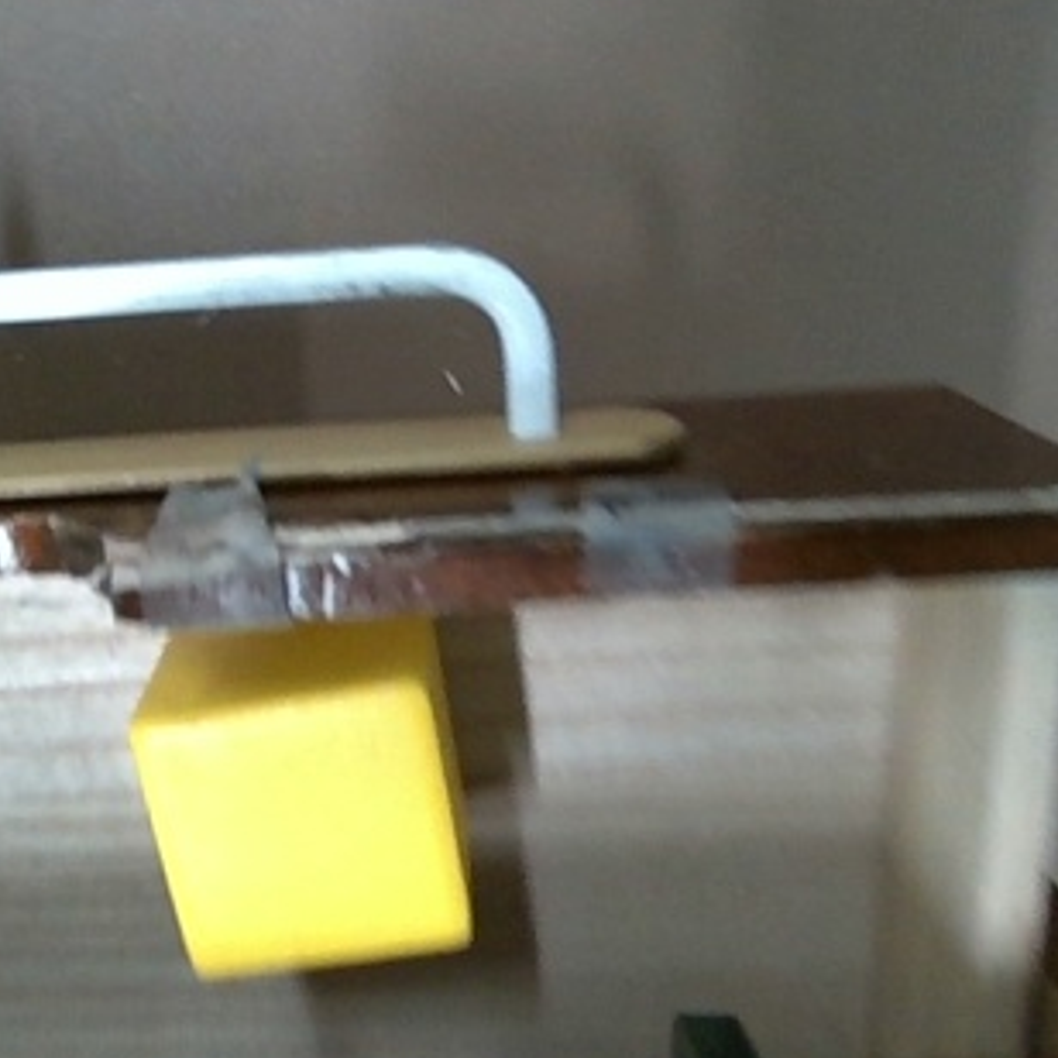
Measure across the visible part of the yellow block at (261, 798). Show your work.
True span: about 5.0 cm
Opposite edges: (150, 811), (457, 776)
Span in the image = sqrt((457 - 150)^2 + (811 - 776)^2) = 309 px
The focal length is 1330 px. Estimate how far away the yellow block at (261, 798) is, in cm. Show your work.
Distance from the camera = focal length * true span / span in the image = 1330 * 5.0 / 309 = 21.5 cm
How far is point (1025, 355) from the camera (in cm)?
35.2
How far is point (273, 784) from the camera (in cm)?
21.3
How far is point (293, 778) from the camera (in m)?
0.21
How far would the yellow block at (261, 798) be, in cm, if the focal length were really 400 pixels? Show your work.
Distance from the camera = focal length * true span / span in the image = 400 * 5.0 / 309 = 6.5 cm
